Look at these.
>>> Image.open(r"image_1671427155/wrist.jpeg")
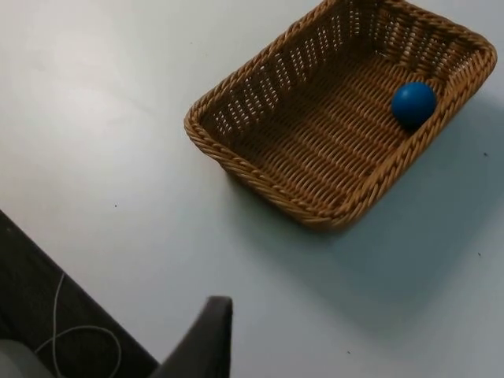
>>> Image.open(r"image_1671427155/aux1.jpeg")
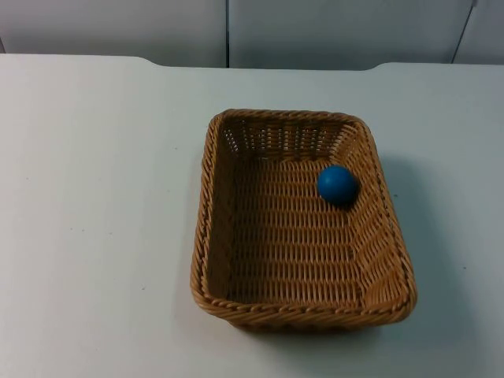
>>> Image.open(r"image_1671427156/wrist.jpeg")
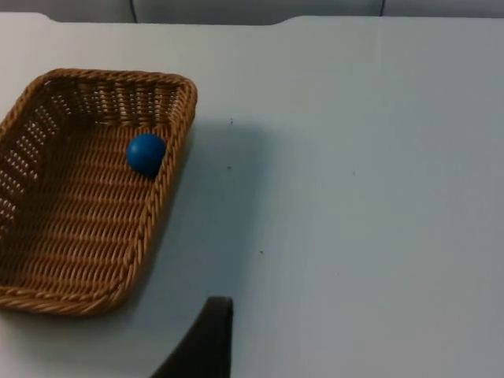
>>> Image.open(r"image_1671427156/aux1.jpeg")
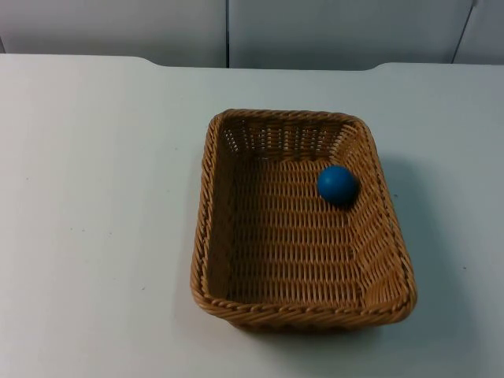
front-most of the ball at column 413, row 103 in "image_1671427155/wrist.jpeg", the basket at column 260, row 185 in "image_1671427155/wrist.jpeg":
The basket.
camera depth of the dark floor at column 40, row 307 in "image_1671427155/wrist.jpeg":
124.3 centimetres.
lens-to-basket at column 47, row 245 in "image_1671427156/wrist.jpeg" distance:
47.2 centimetres.
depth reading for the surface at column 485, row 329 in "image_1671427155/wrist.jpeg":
39.5 centimetres.
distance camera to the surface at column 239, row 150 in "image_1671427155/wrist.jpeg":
50.4 centimetres.
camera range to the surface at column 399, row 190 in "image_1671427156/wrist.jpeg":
50.5 centimetres.
